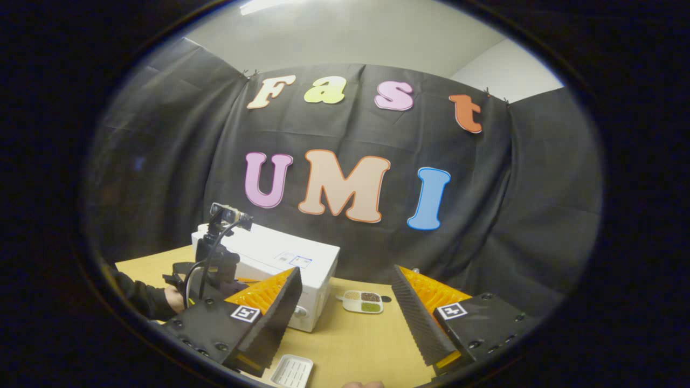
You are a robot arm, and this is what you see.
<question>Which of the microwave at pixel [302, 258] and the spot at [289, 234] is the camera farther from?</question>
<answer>spot at [289, 234]</answer>
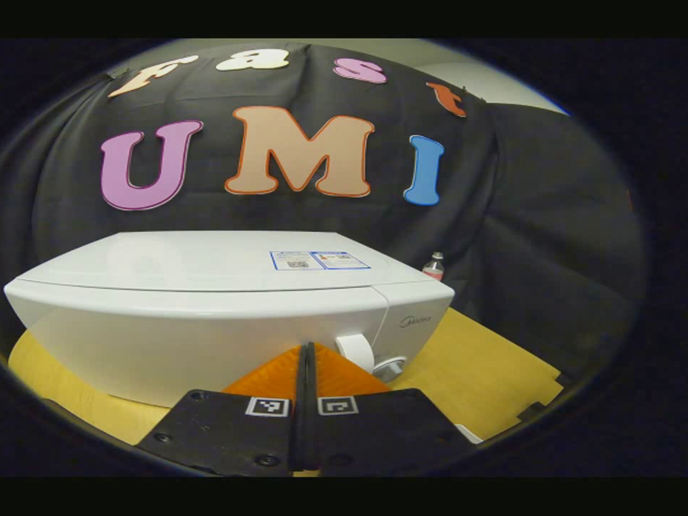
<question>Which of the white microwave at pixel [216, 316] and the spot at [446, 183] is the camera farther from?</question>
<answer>spot at [446, 183]</answer>
